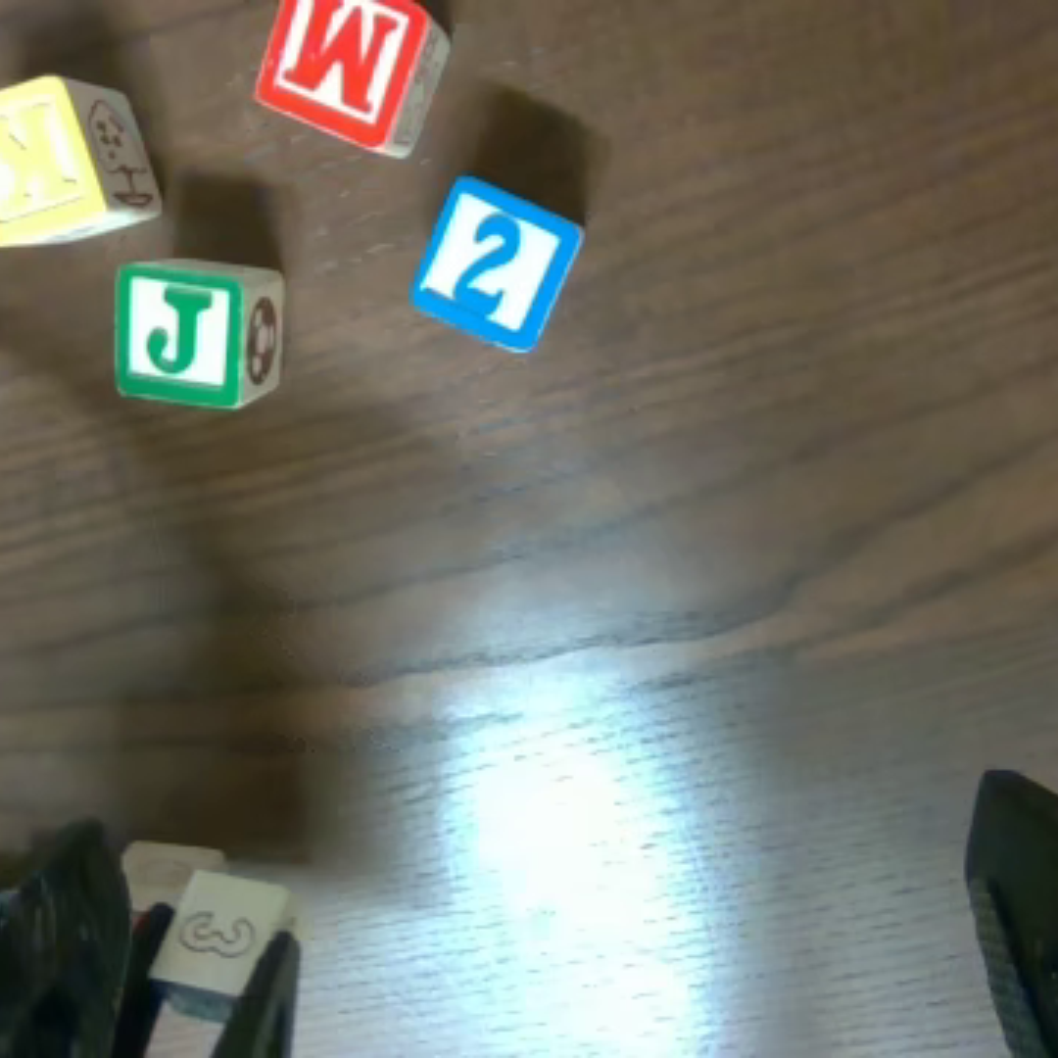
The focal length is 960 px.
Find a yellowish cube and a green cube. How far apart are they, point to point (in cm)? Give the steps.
Yellowish cube: pixel (45, 136), depth ≈ 20.7 cm
Green cube: pixel (195, 310), depth ≈ 21.5 cm
Offset in the image plane ≈ 4.7 cm
Depth offset = 21.5 − 20.7 = 0.8 cm
Total distance = √(offset in the image plane² + depth offset²) = √(4.7² + 0.8²) = 4.8 cm
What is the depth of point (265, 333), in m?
0.232
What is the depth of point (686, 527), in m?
0.251
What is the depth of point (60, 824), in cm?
29.8
